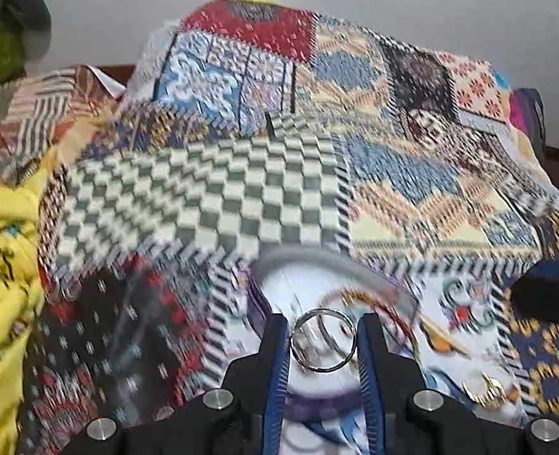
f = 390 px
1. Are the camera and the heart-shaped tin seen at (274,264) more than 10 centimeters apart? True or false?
true
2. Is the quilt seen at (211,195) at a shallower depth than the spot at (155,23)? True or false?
true
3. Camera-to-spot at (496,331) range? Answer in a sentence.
The distance between the lens and the spot at (496,331) is 24.4 centimeters.
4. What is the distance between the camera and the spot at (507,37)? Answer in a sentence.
The camera is separated from the spot at (507,37) by 128.1 centimeters.
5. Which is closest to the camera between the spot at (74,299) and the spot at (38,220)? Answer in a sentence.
Of the spot at (74,299) and the spot at (38,220), the shallower in depth is the spot at (74,299).
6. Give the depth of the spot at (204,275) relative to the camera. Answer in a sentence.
The distance from the camera to the spot at (204,275) comes out to 25.3 centimeters.
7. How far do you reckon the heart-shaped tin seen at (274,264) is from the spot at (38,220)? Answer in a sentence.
Measured point to point, the heart-shaped tin seen at (274,264) and the spot at (38,220) are 29.5 centimeters apart.
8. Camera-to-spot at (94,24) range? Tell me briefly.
The scene depth at the spot at (94,24) is 128.2 centimeters.
